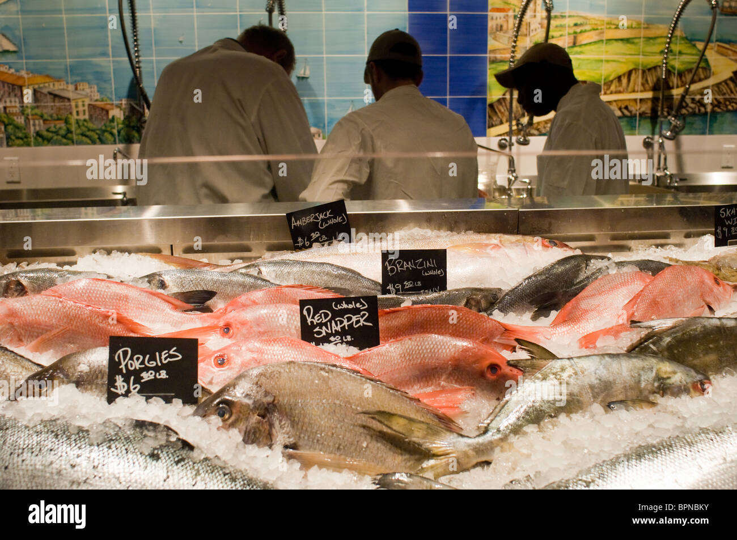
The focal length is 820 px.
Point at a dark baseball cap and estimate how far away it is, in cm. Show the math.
Location: (536, 58)
Endpoints: (494, 76), (564, 50)
Apparent span = sqrt((564 - 494)^2 + (76 - 50)^2) = 75 px
Real span: about 24.5 cm
Distance = focal length * real span / apparent span = 820 * 24.5 / 75 = 267.9 cm
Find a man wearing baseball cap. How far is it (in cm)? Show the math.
Location: (395, 135)
Endpoints: (380, 198), (416, 41)
Apparent span = sqrt((416 - 380)^2 + (198 - 41)^2) = 161 px
Real span: about 45.3 cm
Distance = focal length * real span / apparent span = 820 * 45.3 / 161 = 230.7 cm
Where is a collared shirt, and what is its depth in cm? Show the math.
Location: (225, 127)
Endpoints: (142, 157), (301, 103)
Apparent span = sqrt((301 - 142)^2 + (157 - 103)^2) = 168 px
Real span: about 46.2 cm
Distance = focal length * real span / apparent span = 820 * 46.2 / 168 = 225.5 cm
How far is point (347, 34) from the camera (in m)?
2.98
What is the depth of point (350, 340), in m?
1.36
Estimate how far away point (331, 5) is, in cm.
294.9
